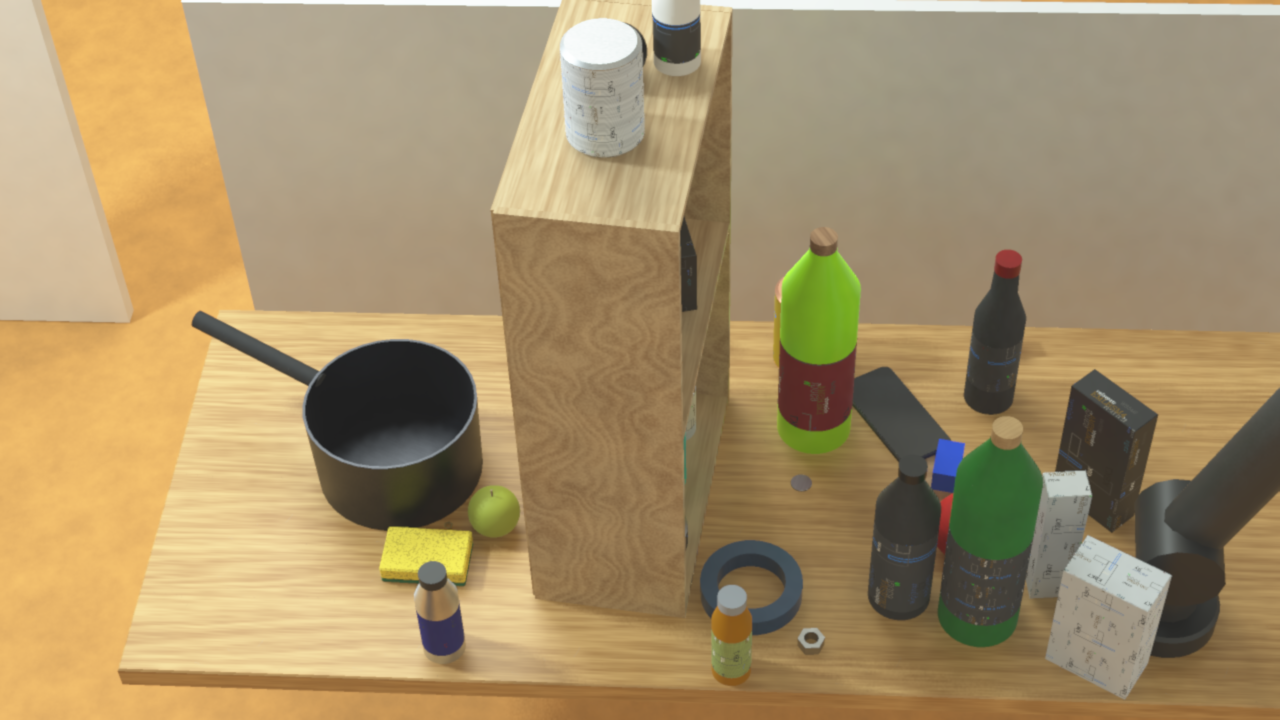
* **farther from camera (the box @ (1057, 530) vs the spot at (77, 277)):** the spot at (77, 277)
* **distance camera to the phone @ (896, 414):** 7.9 ft
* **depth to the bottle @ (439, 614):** 6.9 ft
